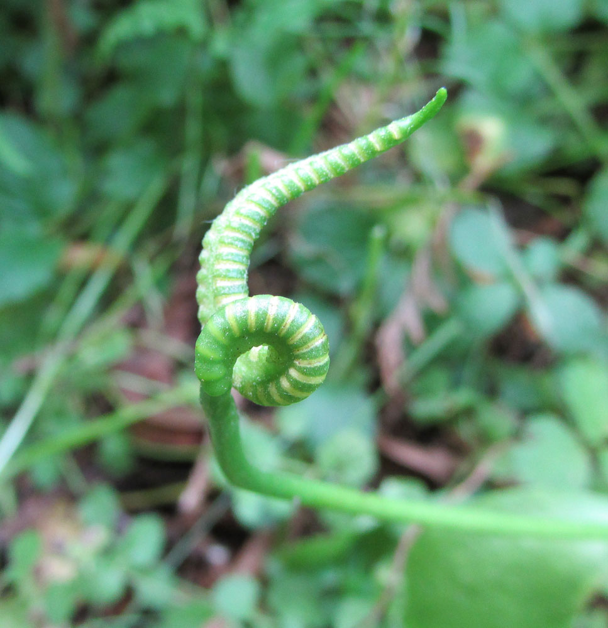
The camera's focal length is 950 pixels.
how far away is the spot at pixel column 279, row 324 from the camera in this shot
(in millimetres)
65 millimetres
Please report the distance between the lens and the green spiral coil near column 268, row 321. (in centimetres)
6.4 centimetres
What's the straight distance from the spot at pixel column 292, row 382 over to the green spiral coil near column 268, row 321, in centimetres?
0.5 centimetres
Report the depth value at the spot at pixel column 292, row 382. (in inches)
2.6 inches
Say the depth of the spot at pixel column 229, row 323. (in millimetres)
64 millimetres
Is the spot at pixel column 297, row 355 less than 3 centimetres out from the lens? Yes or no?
no
